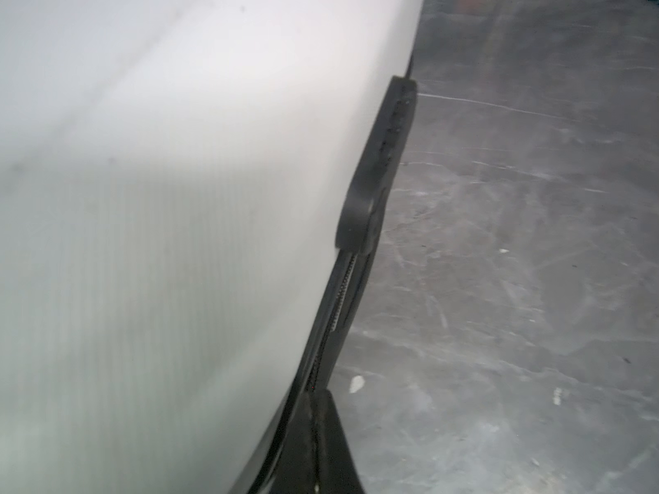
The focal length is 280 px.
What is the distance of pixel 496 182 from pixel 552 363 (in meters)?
0.169

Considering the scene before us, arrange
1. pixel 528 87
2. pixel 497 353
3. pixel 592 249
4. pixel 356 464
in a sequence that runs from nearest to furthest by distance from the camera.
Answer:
pixel 356 464
pixel 497 353
pixel 592 249
pixel 528 87

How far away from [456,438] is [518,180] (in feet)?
0.805

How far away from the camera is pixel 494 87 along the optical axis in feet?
1.223

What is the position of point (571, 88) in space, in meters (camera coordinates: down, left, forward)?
(-0.190, -0.309, 0.366)

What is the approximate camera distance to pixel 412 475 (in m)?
0.191

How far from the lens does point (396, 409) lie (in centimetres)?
20.9

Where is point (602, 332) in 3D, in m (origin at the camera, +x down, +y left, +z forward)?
(0.064, -0.220, 0.231)

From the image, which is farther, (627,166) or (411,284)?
(627,166)

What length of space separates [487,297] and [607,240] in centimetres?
13.2

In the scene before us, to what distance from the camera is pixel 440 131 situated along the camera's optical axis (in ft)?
1.114

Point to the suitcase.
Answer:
[110,214]

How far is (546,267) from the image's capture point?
0.257m

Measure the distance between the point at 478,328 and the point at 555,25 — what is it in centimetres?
48.0

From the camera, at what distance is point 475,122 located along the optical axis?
344mm

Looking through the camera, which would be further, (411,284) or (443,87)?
(443,87)

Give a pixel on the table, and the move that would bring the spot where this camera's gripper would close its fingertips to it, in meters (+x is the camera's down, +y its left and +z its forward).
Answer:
(559, 256), offset (-0.043, -0.214, 0.167)

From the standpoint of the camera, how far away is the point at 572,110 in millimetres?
347

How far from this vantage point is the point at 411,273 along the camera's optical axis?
25.7 centimetres
